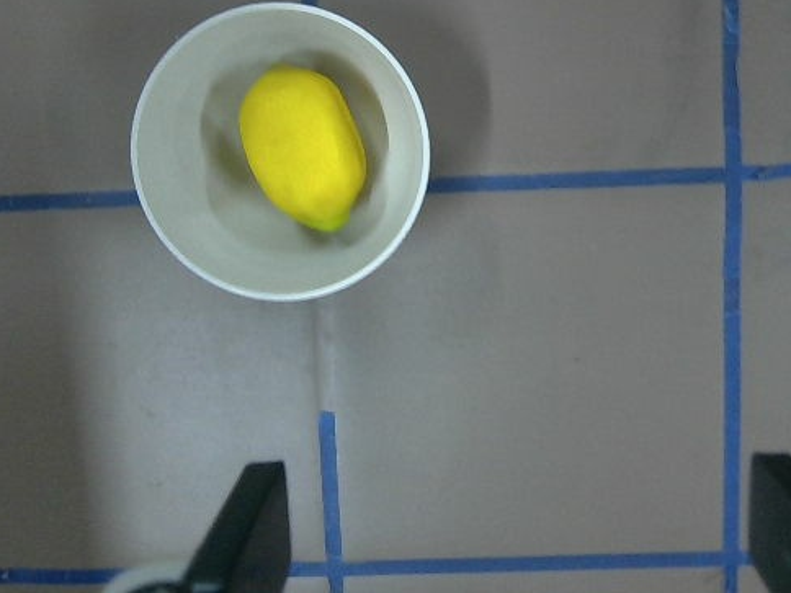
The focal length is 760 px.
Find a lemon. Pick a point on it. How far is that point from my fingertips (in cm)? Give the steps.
Where the fingertips would meet: pixel (513, 474), depth ≈ 16.0 cm
Lemon: pixel (303, 147), depth ≈ 39.5 cm
Ahead = object depth - fingertip depth = 39.5 - 16.0 = 23.5 cm
Right of the fingertips ≈ -9.2 cm
Down from the fingertips ≈ -8.5 cm
Distance = √(ahead² + right² + down²) = √(23.5² + (-9.2)² + (-8.5)²) = 26.6 cm
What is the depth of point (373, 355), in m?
0.461
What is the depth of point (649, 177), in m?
0.448
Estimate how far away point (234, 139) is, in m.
0.447
